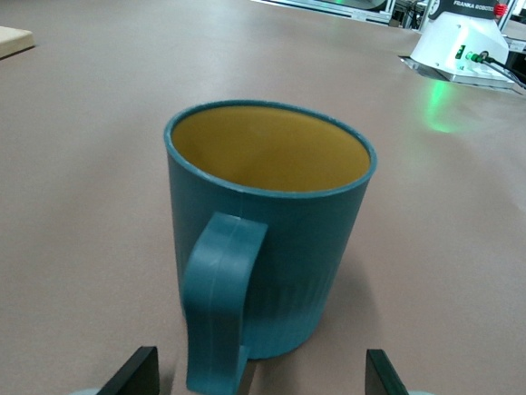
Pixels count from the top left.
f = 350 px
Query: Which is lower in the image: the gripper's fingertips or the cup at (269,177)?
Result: the gripper's fingertips
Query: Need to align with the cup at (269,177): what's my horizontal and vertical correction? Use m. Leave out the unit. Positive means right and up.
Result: (+0.002, +0.083)
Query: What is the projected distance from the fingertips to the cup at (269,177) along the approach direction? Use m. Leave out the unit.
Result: 0.024
